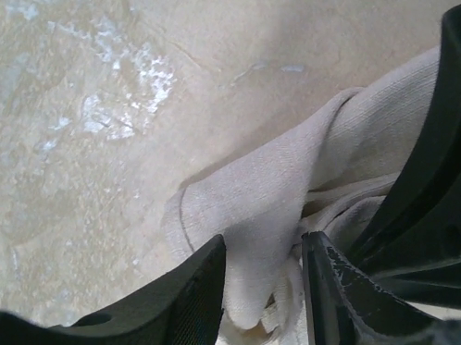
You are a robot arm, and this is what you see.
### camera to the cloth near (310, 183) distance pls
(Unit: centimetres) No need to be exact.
17 cm.

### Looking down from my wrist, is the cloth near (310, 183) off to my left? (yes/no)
No.

